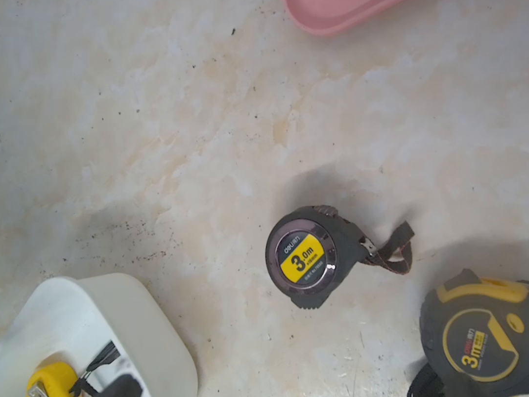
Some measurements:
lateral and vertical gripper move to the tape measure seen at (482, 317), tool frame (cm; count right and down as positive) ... (10, 5)
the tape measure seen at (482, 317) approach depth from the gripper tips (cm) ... 7
